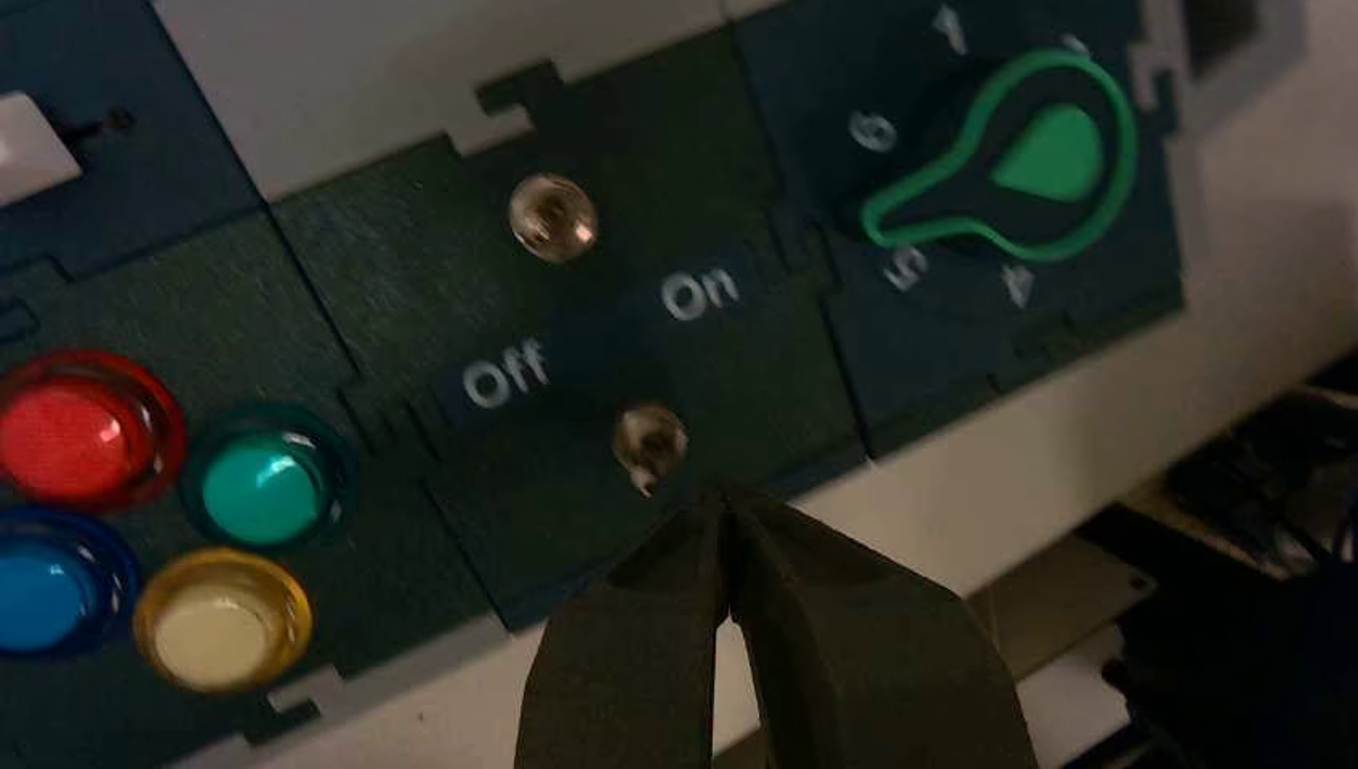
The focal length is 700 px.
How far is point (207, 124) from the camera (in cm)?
12.8
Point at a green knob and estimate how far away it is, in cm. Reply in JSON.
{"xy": [1027, 159], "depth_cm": 14.6}
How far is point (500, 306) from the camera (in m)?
0.149
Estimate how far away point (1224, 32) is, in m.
0.174
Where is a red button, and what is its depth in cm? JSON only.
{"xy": [74, 441], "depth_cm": 12.8}
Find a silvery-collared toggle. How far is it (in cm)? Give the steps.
Pixel: (553, 213)
Opposite edges: (553, 173), (553, 263)
Apparent span = 263 - 173 = 90 px
Physical span ≈ 1.9 cm
Distance = focal length * physical span / apparent span = 700 * 1.9 / 90 = 14.8 cm
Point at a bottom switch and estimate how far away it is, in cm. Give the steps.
Pixel: (649, 441)
Opposite edges: (616, 416), (673, 467)
Apparent span = sqrt((673 - 616)^2 + (467 - 416)^2) = 76 px
Physical span ≈ 1.8 cm
Distance = focal length * physical span / apparent span = 700 * 1.8 / 76 = 16.6 cm
